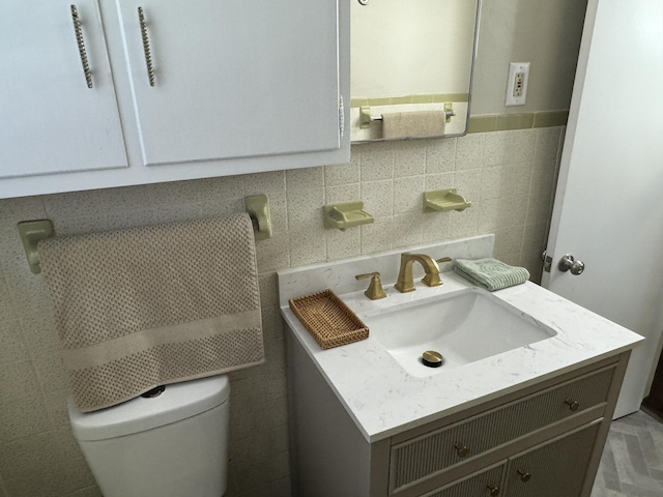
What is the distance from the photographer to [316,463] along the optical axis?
120 centimetres

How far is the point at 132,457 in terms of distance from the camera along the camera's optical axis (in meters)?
0.96

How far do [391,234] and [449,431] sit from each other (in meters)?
0.59

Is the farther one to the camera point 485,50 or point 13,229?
point 485,50

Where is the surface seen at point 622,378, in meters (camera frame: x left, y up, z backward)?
(-0.75, -0.34, -1.12)

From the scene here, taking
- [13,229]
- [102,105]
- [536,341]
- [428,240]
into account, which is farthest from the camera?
[428,240]

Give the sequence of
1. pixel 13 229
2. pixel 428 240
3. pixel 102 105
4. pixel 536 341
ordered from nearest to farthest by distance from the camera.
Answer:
pixel 102 105
pixel 13 229
pixel 536 341
pixel 428 240

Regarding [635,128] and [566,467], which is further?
[635,128]

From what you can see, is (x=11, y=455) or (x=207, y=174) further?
(x=11, y=455)

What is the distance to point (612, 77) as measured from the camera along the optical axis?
4.23ft

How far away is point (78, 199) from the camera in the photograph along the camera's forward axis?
943mm

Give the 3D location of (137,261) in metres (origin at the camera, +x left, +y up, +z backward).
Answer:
(0.41, -0.03, -0.92)

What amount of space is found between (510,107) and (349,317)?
0.82m

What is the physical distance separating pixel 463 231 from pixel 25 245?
47.0 inches

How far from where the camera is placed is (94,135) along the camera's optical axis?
72 cm

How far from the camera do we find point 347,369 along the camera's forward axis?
0.96 m

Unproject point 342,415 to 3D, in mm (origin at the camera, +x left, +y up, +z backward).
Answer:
(-24, -365, -943)

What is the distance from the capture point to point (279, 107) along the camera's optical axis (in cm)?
81

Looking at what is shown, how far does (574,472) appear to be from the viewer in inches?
47.4

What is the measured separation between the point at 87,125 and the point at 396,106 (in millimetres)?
757

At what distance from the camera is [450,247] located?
1391 millimetres

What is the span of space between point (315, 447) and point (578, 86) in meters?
1.29

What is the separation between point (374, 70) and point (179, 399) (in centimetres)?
93
